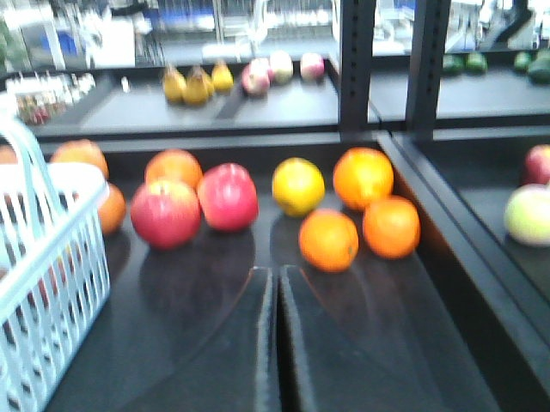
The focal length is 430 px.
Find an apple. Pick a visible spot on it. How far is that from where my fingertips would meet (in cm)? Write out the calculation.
Where the fingertips would meet: at (273, 301), depth ≈ 12.0 cm
Apple: at (226, 190), depth ≈ 58.9 cm
Ahead = object depth − fingertip depth = 58.9 − 12.0 = 46.9 cm
Right of the fingertips ≈ -6.4 cm
Down from the fingertips ≈ -3.5 cm
Straight-line distance = √(ahead² + right² + down²) = √(46.9² + (-6.4)² + (-3.5)²) = 47.5 cm
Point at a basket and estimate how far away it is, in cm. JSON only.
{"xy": [54, 283], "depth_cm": 39.4}
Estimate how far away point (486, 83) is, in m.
1.316
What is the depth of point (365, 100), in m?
0.792
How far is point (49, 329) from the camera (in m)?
0.375
